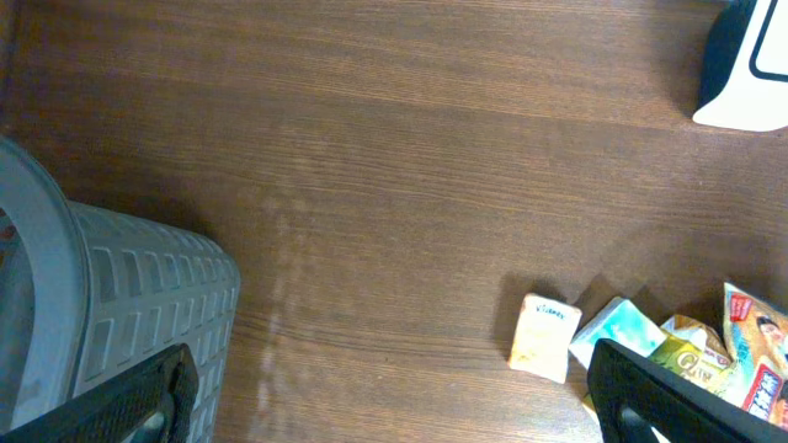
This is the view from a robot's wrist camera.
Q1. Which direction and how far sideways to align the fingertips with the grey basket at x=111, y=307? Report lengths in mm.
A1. left: 146

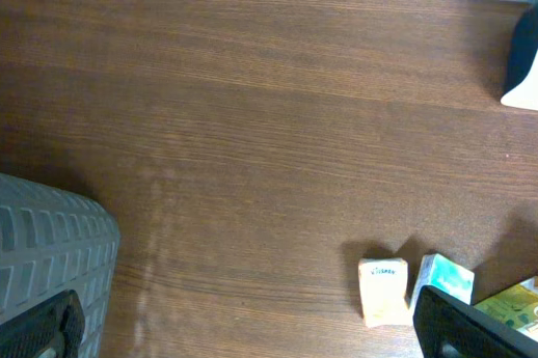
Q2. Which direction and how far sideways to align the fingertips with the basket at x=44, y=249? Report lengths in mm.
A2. left: 150

